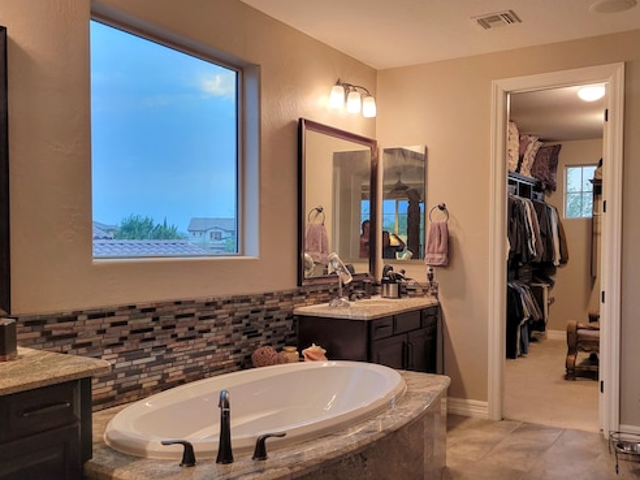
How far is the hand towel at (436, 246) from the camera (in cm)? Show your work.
Edge pixels: (438, 221), (436, 266)
Actual size ~ 32.3 cm
Size in the image = sqrt((438 - 436)**2 + (266 - 221)**2) = 45 px
Focal length ~ 600 px
Distance from the camera = focal length * actual size / size in the image = 600 * 32.3 / 45 = 430.7 cm
